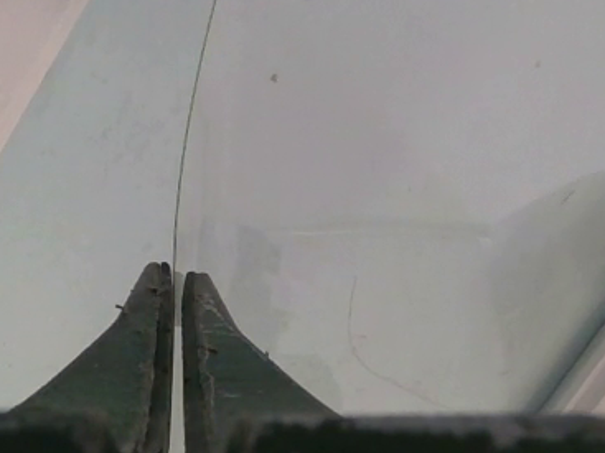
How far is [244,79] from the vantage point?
228mm

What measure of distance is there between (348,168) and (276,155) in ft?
0.104

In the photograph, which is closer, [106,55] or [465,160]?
[106,55]

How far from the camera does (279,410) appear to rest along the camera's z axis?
3.10 inches

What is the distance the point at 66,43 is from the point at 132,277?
0.269 ft

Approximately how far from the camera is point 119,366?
0.090m

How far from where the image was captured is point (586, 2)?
0.288 metres

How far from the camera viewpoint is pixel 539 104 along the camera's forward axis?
0.299 meters

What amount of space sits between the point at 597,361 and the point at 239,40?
250mm

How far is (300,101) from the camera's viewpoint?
0.241 m

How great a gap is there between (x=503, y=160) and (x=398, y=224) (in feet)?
0.174

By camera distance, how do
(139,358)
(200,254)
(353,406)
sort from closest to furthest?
1. (139,358)
2. (200,254)
3. (353,406)

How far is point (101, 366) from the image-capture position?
8.9 centimetres

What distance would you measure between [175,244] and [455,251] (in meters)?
0.127

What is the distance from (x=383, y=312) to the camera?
303 millimetres

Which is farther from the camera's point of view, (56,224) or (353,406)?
(353,406)

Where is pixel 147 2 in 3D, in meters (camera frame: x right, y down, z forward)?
(-0.045, -0.066, 0.201)

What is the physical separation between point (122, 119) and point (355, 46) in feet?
0.276

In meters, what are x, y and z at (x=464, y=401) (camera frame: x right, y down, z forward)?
(0.075, 0.083, 0.355)

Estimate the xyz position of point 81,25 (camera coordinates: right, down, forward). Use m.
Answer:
(-0.063, -0.058, 0.194)

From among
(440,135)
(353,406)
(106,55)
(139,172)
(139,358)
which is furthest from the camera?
(353,406)

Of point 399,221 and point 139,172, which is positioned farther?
point 399,221

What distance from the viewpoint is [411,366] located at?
326 millimetres
